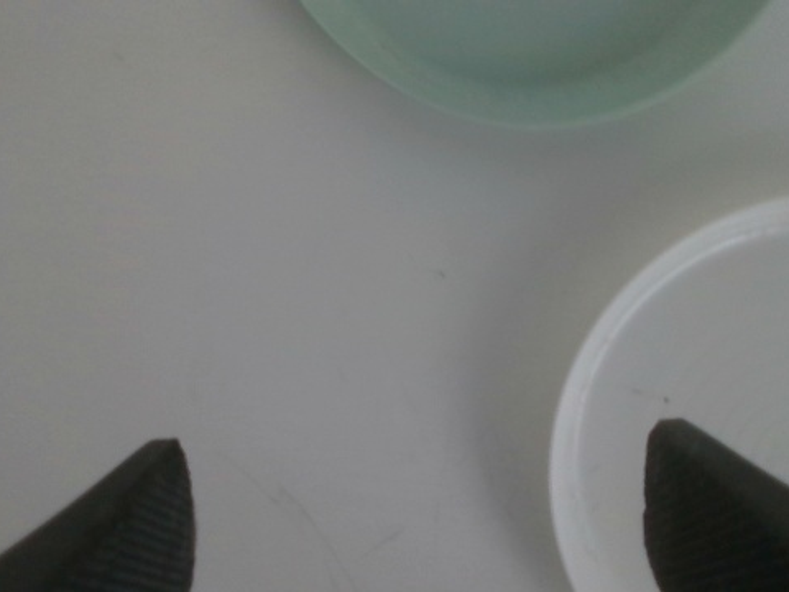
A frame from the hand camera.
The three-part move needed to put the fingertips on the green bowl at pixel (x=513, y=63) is 3.5 centimetres to the right, 5.5 centimetres up and 17.1 centimetres forward.
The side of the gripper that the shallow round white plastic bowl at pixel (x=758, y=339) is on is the right.
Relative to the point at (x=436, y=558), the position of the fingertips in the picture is higher.
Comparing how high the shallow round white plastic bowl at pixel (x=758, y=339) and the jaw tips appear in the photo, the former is higher.
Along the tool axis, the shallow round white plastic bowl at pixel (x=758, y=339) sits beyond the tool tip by 12.4 centimetres.
